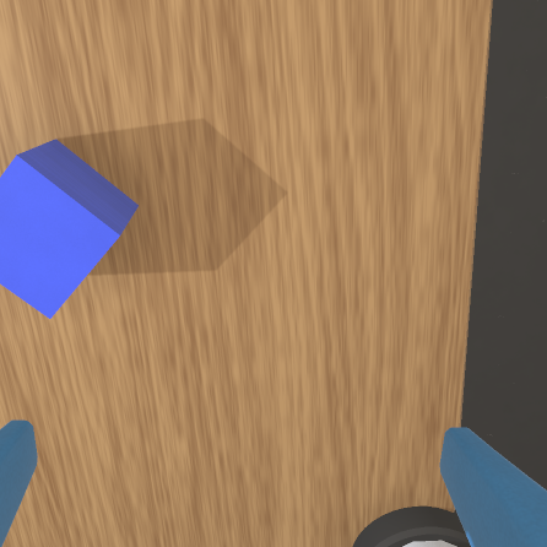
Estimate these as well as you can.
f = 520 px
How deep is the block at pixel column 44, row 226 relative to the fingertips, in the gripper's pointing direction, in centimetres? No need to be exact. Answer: Still 12 centimetres.
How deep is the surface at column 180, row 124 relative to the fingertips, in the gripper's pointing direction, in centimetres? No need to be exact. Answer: Still 17 centimetres.
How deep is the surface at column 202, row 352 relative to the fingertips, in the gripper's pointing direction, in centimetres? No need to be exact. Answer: Still 17 centimetres.
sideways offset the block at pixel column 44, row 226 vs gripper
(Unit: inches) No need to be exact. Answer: Looks like 3 inches to the left.
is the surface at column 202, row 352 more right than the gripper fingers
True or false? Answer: False.
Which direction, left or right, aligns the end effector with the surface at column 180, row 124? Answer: Easy: left.
